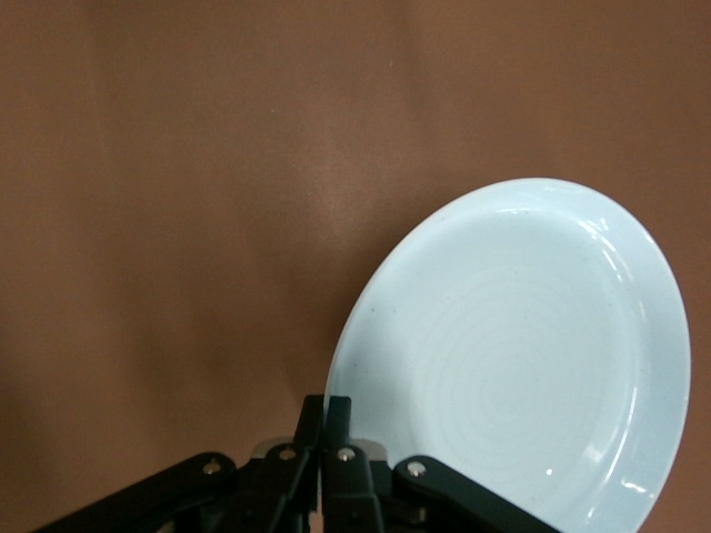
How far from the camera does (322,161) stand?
9.47 inches

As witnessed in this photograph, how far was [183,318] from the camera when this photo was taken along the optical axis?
23.6 centimetres

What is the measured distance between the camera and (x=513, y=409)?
0.607 ft

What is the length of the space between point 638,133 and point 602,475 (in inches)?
7.90

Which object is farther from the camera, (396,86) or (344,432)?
(396,86)

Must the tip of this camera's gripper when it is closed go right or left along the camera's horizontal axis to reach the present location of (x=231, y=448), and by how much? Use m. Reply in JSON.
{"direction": "left", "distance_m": 0.061}

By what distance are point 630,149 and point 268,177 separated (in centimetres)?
22.1

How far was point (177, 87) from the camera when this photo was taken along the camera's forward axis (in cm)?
22.9

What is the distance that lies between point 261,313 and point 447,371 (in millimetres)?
113

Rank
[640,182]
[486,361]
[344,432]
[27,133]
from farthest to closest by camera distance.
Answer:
[640,182] → [27,133] → [486,361] → [344,432]

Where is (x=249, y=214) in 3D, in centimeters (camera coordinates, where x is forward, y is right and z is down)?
(23.7, -6.0, -2.9)

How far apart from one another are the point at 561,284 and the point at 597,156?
0.412 ft

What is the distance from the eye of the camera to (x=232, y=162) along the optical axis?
0.770 ft

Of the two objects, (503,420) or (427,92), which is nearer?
(503,420)

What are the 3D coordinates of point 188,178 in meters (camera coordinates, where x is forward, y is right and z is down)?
(0.232, -0.092, -0.049)

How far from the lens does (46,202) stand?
224 mm

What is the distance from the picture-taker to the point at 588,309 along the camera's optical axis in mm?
186

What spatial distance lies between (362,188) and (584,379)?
147 mm

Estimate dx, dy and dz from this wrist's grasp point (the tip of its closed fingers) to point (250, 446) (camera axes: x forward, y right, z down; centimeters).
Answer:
(8.1, -5.1, 4.3)

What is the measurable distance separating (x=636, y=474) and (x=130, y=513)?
206mm

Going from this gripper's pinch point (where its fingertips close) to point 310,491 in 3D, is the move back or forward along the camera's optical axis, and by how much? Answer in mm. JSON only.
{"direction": "back", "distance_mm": 40}

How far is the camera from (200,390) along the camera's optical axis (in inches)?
9.43

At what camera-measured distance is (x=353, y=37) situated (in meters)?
0.24

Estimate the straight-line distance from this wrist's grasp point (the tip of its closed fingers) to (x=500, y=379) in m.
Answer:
0.07

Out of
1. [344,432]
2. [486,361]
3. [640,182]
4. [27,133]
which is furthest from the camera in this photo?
[640,182]

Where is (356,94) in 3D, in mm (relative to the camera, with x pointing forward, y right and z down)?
(241, -1, -97)

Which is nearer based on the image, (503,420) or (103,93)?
(503,420)
